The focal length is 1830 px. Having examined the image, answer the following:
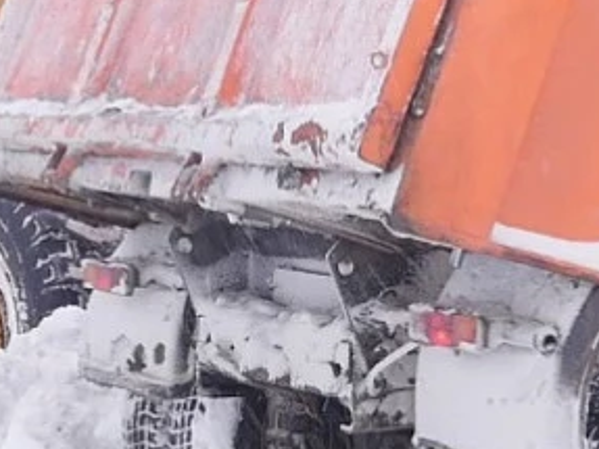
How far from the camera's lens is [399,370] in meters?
4.62

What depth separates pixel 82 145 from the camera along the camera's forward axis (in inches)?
190

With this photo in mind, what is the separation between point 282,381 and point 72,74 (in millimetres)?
1042

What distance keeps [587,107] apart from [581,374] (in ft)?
1.95

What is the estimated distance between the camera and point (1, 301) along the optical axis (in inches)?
272

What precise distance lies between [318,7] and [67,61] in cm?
109

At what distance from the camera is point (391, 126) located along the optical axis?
3897 mm

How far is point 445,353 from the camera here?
4.30 m

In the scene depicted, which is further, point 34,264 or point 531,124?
point 34,264

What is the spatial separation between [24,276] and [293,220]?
8.93 ft

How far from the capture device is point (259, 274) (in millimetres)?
5064

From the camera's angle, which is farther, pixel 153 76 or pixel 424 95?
pixel 153 76

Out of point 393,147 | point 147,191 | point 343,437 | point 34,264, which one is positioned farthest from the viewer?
point 34,264

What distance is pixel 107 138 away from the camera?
15.6 feet

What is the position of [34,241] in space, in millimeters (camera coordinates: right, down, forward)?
(-986, 64, 6772)

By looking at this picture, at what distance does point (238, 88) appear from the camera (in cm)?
443

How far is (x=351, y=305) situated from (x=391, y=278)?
123 millimetres

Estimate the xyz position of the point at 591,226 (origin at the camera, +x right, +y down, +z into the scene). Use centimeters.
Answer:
(65, 0, 419)

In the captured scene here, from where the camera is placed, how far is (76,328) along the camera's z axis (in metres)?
6.20

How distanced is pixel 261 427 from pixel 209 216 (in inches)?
30.2

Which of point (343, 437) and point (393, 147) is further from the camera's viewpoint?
point (343, 437)

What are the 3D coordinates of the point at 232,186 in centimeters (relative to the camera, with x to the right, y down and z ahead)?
(-16, -9, 428)

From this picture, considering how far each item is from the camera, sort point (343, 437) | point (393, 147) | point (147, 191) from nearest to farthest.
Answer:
1. point (393, 147)
2. point (147, 191)
3. point (343, 437)
